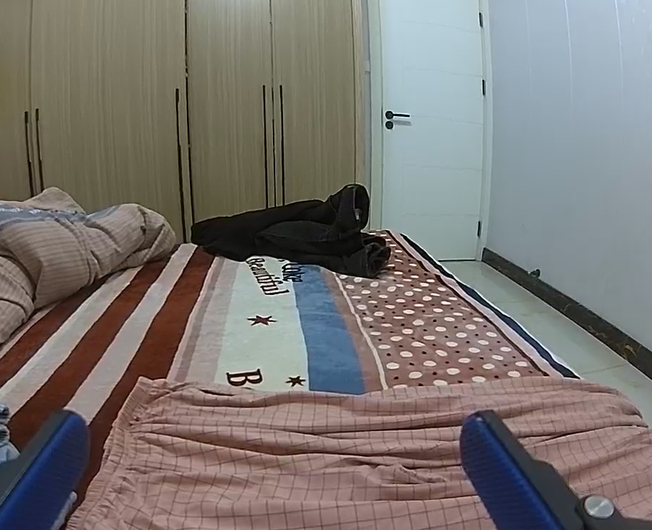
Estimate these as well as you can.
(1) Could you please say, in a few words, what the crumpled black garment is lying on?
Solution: On the bed
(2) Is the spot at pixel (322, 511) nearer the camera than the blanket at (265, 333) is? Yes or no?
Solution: yes
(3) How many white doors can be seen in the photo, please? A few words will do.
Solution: One white door
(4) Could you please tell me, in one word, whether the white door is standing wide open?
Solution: No
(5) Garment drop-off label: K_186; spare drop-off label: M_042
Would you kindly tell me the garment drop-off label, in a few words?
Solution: K_186
